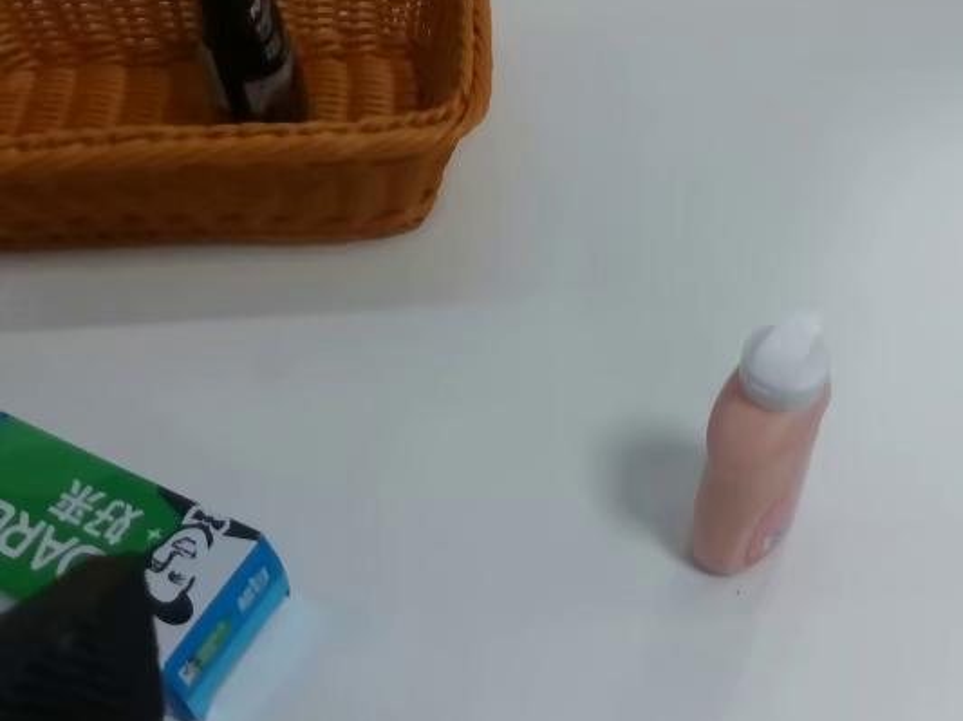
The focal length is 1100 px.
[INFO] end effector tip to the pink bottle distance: 244 millimeters
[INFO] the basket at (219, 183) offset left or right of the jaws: left: 145 millimeters
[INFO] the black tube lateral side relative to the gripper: left
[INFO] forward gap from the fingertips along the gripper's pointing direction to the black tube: 403 millimeters
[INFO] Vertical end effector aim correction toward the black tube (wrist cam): up
